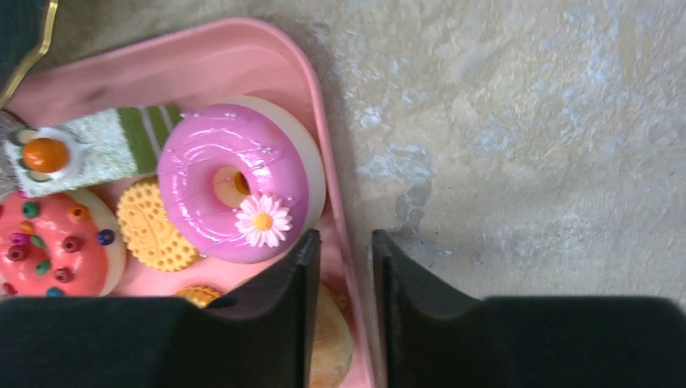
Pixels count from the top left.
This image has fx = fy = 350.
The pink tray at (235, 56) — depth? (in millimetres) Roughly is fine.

151 millimetres

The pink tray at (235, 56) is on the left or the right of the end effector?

Left

